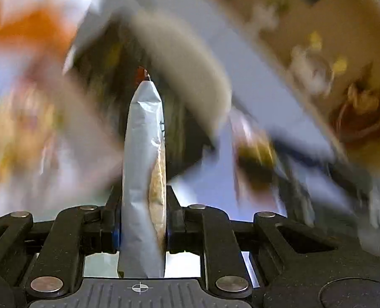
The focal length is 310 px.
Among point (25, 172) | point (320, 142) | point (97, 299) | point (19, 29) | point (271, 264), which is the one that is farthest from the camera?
point (320, 142)

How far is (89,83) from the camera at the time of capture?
0.418 m

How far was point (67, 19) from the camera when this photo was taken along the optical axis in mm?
405

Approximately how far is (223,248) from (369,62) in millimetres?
1355

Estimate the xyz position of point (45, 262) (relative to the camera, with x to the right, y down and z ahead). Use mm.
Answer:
(-33, 27, 67)

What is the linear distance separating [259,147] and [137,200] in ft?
0.484

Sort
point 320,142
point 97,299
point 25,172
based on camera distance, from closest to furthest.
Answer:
1. point 97,299
2. point 25,172
3. point 320,142

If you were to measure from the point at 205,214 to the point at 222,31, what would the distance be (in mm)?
1091

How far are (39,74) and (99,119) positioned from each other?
0.124 meters

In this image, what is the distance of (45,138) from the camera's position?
363 millimetres

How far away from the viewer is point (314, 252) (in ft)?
0.249

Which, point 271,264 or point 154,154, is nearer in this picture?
point 271,264

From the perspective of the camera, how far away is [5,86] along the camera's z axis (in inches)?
13.86

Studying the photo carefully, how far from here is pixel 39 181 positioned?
335 mm

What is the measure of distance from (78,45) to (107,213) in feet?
1.283

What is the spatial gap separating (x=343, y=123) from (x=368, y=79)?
0.218 metres

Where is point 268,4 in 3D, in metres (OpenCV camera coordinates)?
(0.355, -0.619, 1.197)

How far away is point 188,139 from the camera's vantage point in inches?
15.24

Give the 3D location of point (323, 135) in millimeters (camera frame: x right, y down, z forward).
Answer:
(508, -56, 1110)

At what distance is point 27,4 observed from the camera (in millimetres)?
342

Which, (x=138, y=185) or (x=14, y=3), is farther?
(x=14, y=3)

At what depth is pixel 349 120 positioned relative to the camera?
123.3 centimetres
